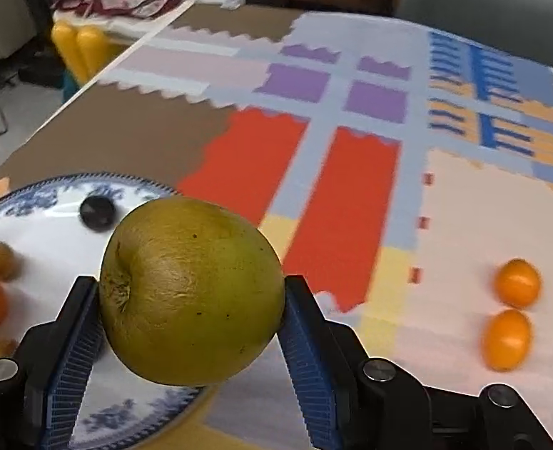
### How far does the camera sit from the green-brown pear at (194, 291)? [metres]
Roughly 0.090 m.

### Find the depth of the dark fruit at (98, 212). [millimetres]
Roughly 280 mm.

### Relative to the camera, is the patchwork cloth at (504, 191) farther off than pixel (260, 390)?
Yes.

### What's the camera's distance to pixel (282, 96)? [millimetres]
Roughly 416 mm.

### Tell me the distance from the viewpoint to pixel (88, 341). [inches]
Roughly 3.7 in.

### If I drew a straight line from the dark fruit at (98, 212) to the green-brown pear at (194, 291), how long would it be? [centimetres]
Roughly 21.7 cm.

